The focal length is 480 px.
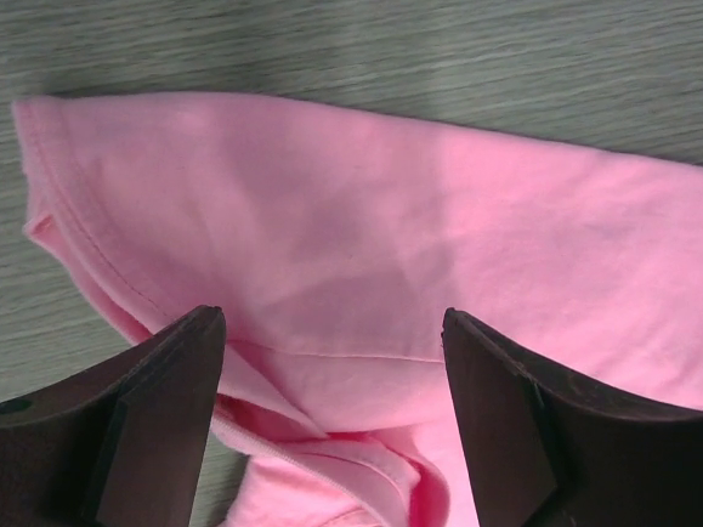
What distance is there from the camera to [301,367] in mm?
184

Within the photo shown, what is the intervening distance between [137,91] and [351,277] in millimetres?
96

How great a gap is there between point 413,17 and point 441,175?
0.175ft

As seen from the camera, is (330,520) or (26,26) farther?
(330,520)

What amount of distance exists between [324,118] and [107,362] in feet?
0.34

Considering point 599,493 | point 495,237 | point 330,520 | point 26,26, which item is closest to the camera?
point 599,493

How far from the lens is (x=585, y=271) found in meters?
0.19

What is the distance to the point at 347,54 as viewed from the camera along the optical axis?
15.6cm

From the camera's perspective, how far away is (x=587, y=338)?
196 mm

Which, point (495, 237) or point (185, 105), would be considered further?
point (495, 237)

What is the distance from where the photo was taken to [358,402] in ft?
0.62

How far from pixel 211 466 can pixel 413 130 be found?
0.549ft

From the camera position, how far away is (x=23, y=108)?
0.14 m

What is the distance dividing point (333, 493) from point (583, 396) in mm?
155

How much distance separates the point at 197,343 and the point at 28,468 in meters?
0.06

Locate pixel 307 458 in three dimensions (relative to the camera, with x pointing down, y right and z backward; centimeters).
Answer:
(7.6, -1.7, -18.5)

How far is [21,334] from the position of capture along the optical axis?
6.87 inches

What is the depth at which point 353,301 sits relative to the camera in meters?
0.18

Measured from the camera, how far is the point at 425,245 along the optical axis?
0.18 meters

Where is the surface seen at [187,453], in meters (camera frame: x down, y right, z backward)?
(0.045, -0.039, -0.113)

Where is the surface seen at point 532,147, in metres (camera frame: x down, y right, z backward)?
(-0.043, 0.067, -0.177)

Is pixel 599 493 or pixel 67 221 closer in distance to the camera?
pixel 599 493

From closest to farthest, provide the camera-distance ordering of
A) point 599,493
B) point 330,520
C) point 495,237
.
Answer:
point 599,493, point 495,237, point 330,520
